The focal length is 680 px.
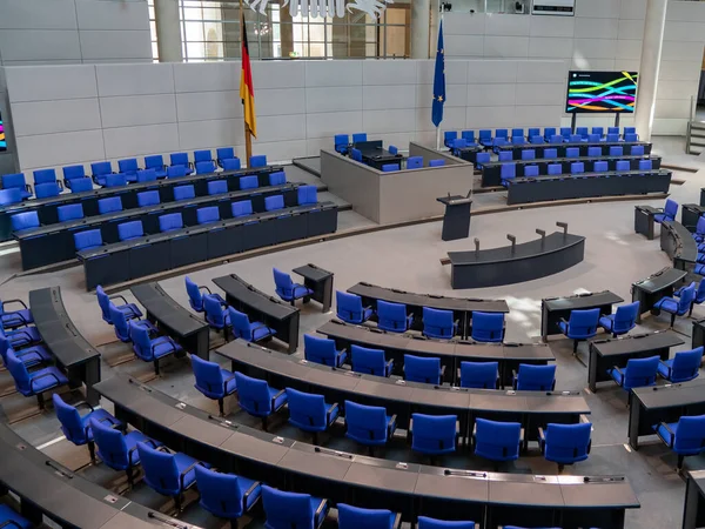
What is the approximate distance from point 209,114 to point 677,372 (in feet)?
44.7

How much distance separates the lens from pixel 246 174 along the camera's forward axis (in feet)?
52.5

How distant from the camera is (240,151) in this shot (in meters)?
19.0

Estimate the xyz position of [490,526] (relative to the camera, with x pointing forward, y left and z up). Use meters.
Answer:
(5.90, -1.20, -2.26)

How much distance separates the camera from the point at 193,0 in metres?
18.8

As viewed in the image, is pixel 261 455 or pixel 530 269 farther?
pixel 530 269

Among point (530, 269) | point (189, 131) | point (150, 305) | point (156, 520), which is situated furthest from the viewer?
point (189, 131)

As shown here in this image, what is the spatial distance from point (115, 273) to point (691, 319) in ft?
31.4

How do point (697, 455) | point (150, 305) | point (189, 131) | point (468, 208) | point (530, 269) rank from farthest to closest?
point (189, 131), point (468, 208), point (530, 269), point (150, 305), point (697, 455)

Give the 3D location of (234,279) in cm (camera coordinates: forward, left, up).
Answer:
(1071, 186, -23)

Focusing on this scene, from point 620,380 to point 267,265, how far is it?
6.98 m

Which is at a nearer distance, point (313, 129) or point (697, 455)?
point (697, 455)

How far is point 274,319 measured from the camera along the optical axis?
972cm

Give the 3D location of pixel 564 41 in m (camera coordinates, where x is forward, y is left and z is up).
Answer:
(23.77, -7.40, 7.77)

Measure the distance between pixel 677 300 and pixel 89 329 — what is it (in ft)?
29.5

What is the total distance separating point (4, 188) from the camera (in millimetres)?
14266

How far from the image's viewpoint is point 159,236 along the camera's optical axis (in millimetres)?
12352

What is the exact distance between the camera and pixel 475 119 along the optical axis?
72.9 feet

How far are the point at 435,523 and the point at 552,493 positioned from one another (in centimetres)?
116

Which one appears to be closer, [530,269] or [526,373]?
[526,373]

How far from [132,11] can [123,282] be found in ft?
29.5

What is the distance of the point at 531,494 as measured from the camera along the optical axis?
568 centimetres

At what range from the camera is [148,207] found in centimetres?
1362
